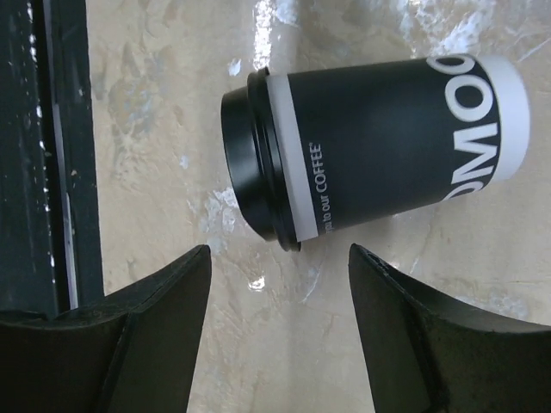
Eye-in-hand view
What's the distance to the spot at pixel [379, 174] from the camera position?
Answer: 14 cm
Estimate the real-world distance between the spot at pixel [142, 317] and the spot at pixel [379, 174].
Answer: 10 cm
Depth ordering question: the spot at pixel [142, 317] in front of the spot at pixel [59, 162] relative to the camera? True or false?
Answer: true
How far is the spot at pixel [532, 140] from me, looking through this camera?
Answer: 19 cm
